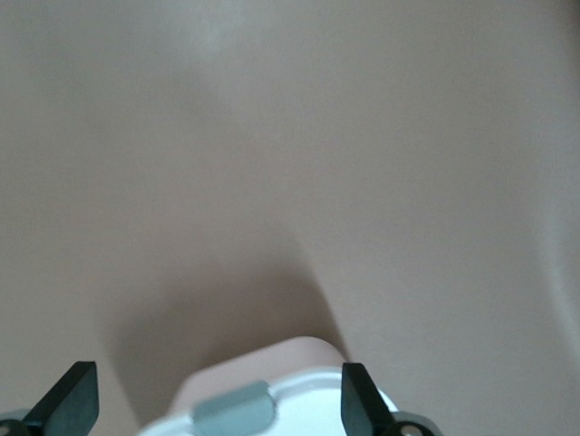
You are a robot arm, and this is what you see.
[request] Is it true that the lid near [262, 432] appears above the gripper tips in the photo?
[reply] No.
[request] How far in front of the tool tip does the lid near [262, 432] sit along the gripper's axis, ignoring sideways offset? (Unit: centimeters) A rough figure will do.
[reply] 15 cm.
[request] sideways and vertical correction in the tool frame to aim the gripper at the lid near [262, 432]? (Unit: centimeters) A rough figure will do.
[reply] 2 cm right, 11 cm down.
